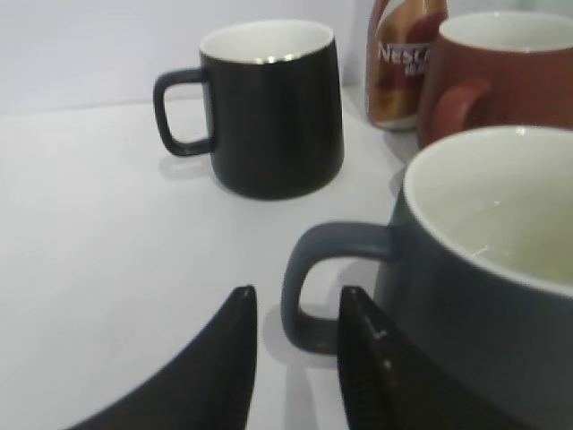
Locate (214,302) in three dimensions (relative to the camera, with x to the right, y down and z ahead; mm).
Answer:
(-34, 48, 206)

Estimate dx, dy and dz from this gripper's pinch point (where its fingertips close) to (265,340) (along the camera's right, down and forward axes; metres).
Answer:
(-0.012, 0.024, 0.066)

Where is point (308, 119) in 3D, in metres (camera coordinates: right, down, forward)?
(0.012, -0.046, 0.250)

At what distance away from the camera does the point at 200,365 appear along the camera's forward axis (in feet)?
0.260

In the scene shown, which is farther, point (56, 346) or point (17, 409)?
point (56, 346)

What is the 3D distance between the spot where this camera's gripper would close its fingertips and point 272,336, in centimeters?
7.1

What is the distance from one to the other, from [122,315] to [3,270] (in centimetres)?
8.2

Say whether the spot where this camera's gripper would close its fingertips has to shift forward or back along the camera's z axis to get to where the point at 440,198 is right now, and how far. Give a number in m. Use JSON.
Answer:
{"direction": "forward", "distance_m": 0.030}

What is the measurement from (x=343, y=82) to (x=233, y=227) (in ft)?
0.762

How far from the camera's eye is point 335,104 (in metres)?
0.264

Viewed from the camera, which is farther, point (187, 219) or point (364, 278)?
point (187, 219)

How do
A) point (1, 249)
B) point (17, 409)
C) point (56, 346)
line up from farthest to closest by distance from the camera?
point (1, 249) → point (56, 346) → point (17, 409)

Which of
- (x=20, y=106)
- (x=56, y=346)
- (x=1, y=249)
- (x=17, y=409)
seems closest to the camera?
(x=17, y=409)

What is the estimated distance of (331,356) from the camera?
17.7cm

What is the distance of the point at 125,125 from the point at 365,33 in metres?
0.228

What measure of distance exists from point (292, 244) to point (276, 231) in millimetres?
15

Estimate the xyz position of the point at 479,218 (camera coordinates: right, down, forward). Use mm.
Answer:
(68, 6, 156)

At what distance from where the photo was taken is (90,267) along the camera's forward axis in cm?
23.2

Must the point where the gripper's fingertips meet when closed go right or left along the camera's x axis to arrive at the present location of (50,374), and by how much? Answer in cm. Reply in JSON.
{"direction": "left", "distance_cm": 9.8}

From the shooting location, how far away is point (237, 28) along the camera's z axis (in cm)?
28.3

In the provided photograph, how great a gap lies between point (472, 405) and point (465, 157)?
0.099 metres

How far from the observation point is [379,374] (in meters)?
0.076

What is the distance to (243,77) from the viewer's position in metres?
0.233

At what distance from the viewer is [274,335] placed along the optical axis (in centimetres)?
18.8

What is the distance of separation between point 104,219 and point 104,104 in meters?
0.190

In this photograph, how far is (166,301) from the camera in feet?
0.684
